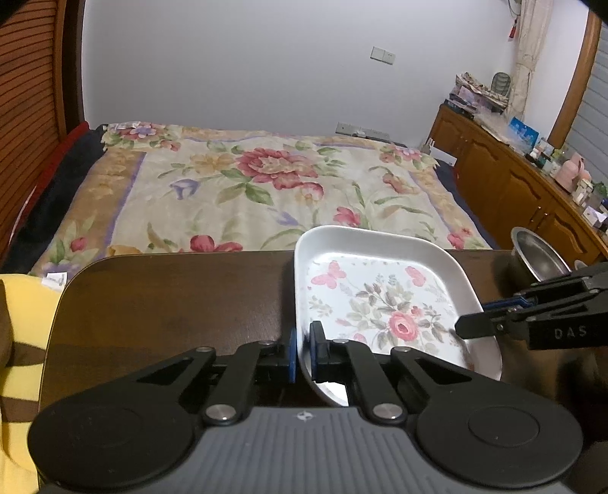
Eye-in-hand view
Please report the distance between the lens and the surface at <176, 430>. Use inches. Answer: 2.0 inches
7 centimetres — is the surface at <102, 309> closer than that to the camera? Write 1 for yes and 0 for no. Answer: 0
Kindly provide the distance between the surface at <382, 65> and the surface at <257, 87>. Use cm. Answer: 83.1 centimetres
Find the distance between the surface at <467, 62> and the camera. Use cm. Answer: 145.3 centimetres
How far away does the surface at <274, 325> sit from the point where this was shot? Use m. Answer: 0.179 metres
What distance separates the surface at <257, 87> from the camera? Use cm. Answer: 148.9 centimetres
